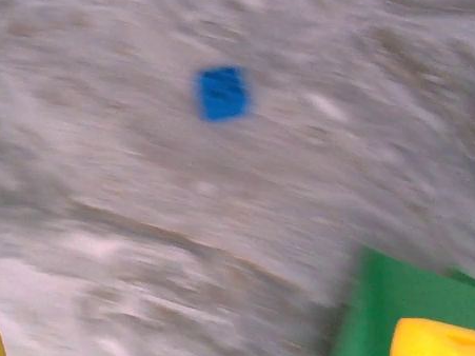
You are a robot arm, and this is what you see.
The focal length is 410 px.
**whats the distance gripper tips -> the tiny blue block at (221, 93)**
The fingertips are 22.0 cm from the tiny blue block at (221, 93).

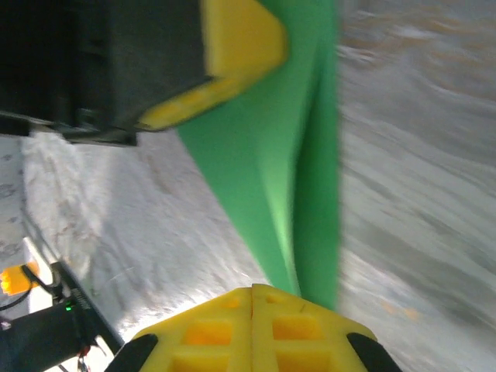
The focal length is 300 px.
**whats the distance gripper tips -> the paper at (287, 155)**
The fingertips are 6.2 cm from the paper at (287, 155).

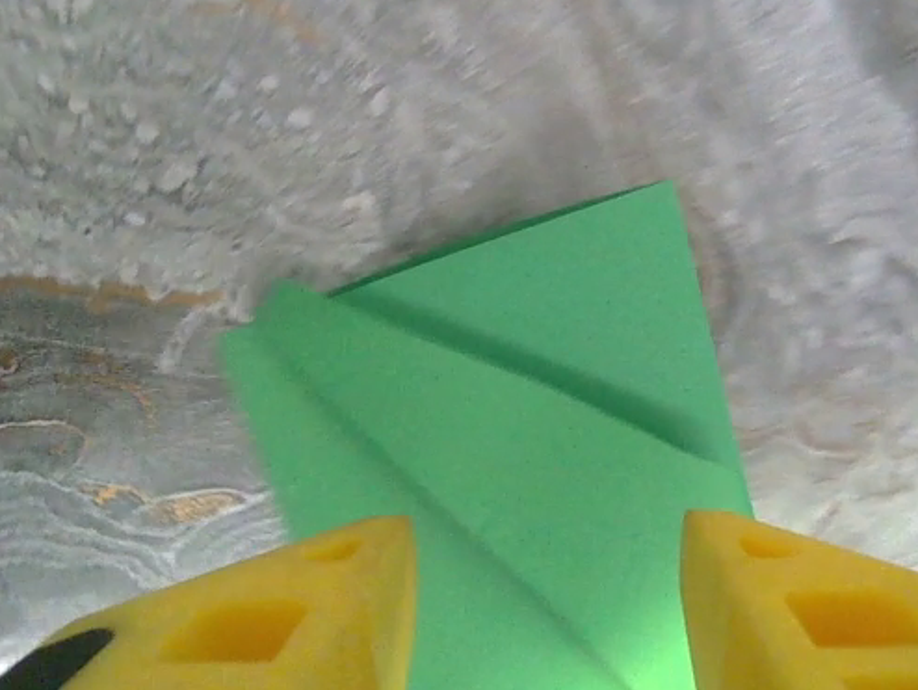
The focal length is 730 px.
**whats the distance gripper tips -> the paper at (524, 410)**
The fingertips are 5.4 cm from the paper at (524, 410).

